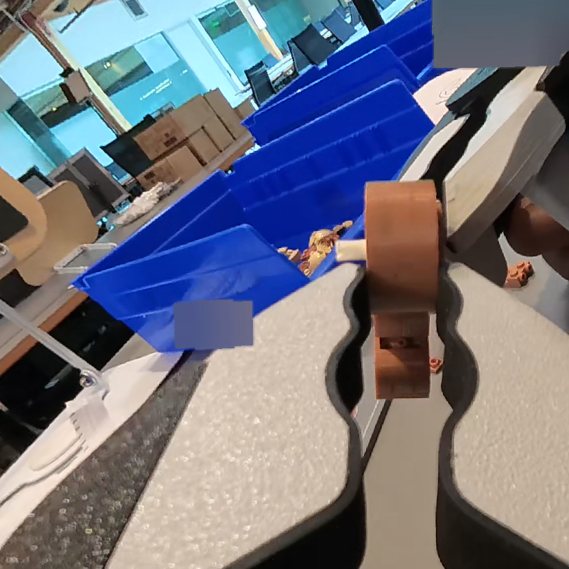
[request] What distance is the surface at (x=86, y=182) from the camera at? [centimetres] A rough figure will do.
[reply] 318 cm
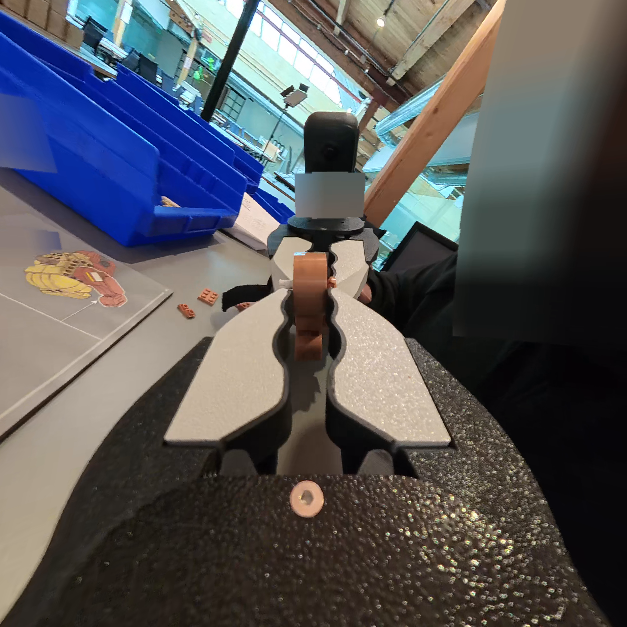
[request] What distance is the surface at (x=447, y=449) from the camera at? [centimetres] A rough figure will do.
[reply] 6 cm
